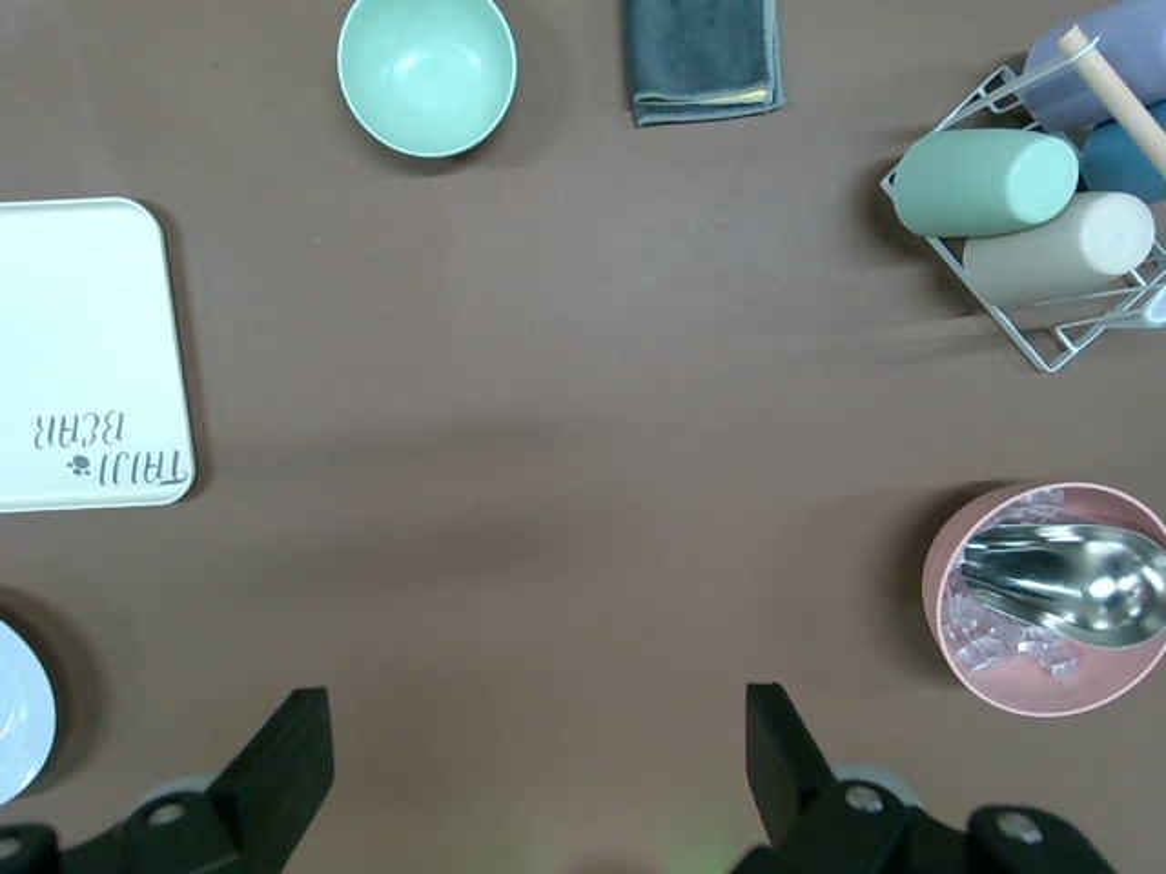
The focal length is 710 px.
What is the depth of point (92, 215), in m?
0.599
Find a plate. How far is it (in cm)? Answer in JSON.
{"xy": [95, 426], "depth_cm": 62.8}
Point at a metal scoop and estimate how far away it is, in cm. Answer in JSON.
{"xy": [1083, 581], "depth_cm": 57.9}
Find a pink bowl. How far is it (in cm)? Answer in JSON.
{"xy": [1017, 687], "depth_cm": 60.9}
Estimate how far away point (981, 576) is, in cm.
61.0
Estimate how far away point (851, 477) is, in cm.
63.6
